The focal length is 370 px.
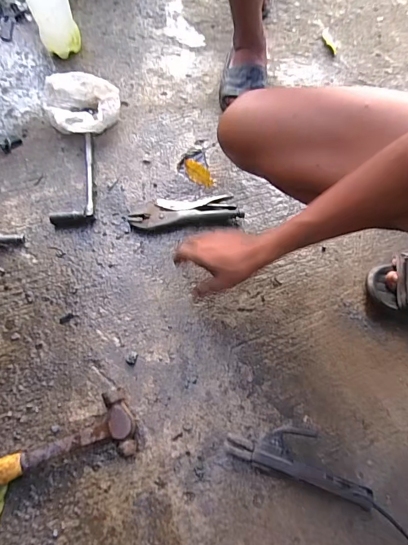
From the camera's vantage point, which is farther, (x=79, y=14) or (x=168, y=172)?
(x=79, y=14)

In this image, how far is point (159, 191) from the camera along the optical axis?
71.5 centimetres

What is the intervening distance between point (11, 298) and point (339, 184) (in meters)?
0.54

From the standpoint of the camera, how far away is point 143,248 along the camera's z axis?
66.1 cm

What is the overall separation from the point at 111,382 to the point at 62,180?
413 mm

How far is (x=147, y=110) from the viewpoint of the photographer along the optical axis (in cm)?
80.3

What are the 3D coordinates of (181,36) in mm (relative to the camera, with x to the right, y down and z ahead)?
(-57, -588, 918)

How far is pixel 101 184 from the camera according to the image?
0.72 m

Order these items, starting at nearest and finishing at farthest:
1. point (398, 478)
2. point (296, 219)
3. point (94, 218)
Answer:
point (296, 219) < point (398, 478) < point (94, 218)

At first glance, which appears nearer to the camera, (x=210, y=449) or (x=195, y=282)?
(x=210, y=449)

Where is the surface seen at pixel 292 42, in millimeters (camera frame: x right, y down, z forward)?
(234, -608, 974)

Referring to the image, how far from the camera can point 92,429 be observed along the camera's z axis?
51.6 centimetres

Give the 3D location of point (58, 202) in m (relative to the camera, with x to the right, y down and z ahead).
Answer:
(-0.280, -0.135, 0.708)

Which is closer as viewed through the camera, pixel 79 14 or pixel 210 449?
pixel 210 449

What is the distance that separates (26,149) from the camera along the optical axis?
0.77 m

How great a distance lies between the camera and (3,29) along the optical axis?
36.47 inches

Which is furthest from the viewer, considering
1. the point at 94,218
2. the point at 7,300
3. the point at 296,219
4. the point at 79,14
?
the point at 79,14

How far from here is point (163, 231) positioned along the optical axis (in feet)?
2.20

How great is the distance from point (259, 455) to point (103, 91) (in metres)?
0.74

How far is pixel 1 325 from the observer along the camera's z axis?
0.60 m

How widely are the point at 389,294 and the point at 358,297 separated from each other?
5.1 centimetres

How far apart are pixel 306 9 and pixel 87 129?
0.77 m

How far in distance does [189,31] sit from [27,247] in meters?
0.69
